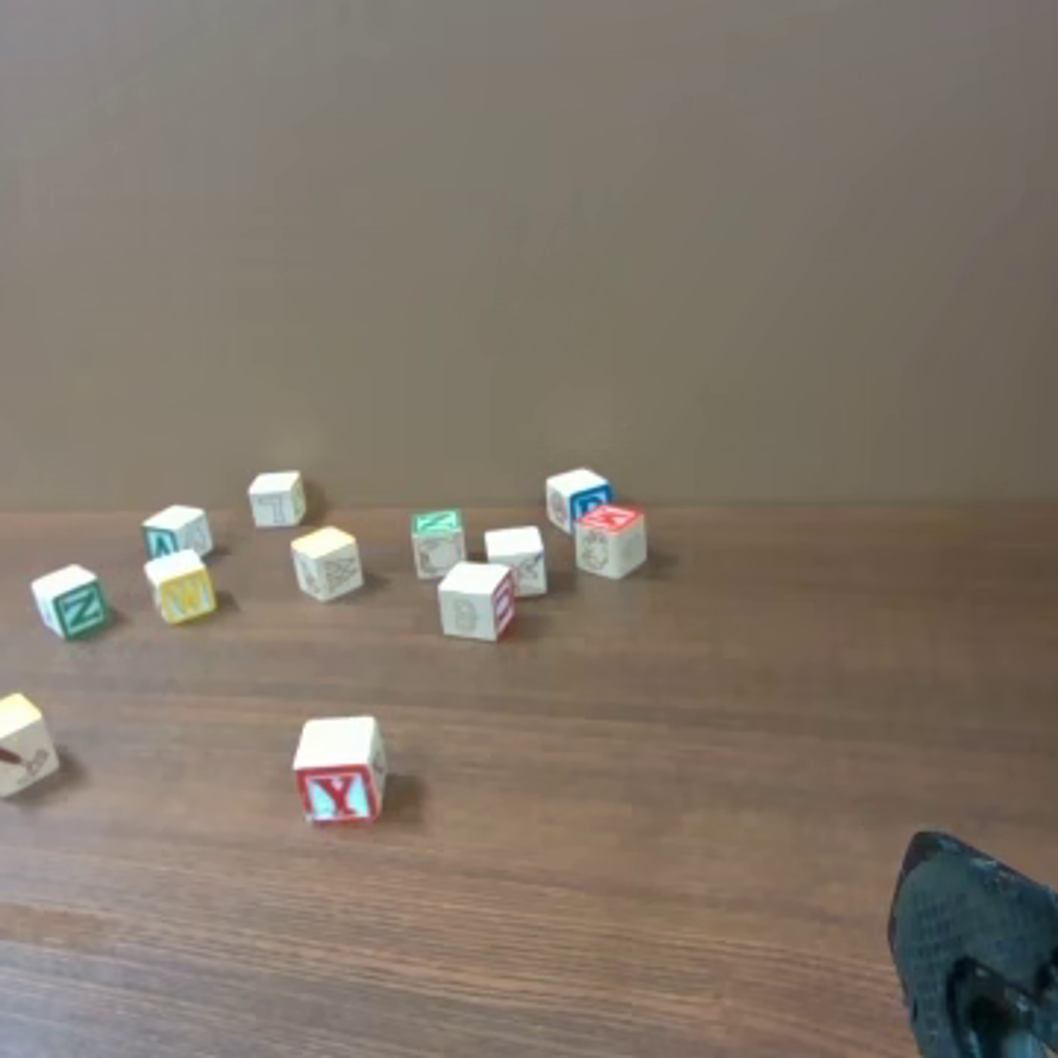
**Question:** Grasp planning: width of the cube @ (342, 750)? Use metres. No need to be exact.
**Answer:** 0.03m

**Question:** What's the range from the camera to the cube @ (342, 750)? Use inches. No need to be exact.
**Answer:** 15in

